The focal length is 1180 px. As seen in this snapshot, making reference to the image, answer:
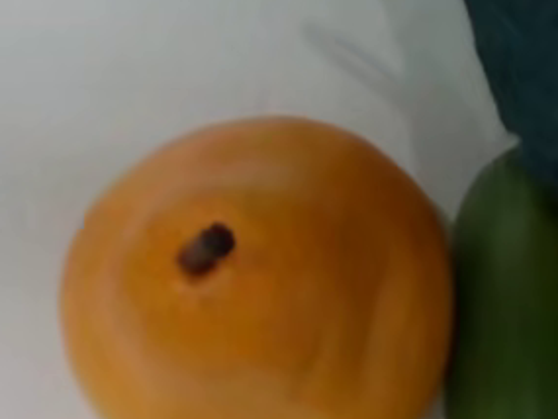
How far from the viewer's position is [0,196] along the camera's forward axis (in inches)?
10.86

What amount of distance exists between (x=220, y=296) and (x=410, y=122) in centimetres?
10.1

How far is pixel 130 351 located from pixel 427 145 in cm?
10.4

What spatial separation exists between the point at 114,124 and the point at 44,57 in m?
0.02

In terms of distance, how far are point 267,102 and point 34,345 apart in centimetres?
7.8

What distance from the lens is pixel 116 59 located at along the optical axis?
0.29 m

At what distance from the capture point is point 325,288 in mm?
208

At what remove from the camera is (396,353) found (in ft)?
0.71

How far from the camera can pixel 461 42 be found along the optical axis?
0.29 meters

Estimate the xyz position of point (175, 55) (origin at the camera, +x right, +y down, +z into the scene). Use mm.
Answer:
(-25, -37, 287)

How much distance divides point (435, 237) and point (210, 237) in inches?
2.06

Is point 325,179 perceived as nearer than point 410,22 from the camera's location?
Yes

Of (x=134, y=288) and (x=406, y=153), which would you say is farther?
(x=406, y=153)

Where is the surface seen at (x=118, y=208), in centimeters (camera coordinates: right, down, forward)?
(-3.0, 0.0, 22.8)

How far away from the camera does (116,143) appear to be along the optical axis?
281mm

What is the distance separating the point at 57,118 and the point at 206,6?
0.148 feet

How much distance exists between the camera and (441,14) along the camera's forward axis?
0.966ft

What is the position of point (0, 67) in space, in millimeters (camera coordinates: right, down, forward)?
(-65, -33, 283)

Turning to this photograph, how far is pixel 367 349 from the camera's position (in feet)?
0.70

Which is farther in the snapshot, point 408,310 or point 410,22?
point 410,22

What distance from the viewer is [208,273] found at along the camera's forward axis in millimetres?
203
